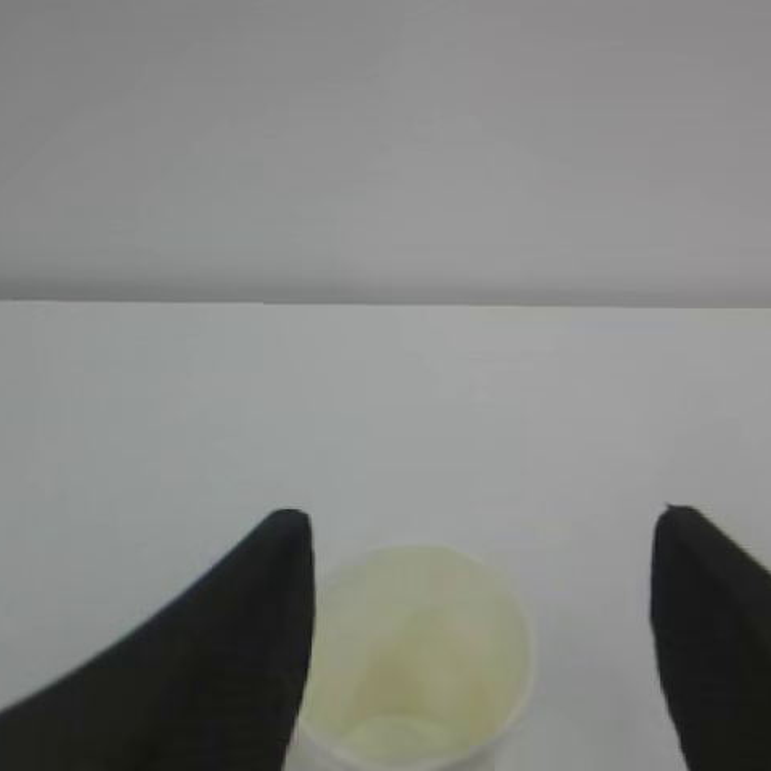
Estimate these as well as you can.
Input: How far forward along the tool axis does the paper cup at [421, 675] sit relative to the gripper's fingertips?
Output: 110 mm in the pointing direction.
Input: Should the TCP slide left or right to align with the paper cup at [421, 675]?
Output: The paper cup at [421, 675]? left.
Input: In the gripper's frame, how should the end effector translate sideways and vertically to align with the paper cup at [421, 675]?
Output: It's 19 mm to the left and 123 mm down.
